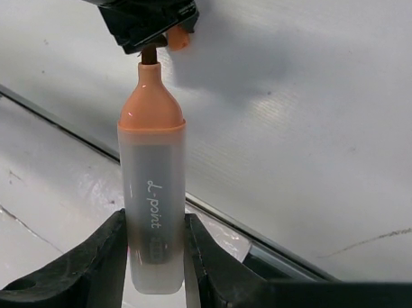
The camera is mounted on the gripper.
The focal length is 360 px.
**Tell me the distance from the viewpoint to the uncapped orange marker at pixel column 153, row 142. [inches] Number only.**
5

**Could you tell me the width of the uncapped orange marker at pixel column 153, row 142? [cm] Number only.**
2

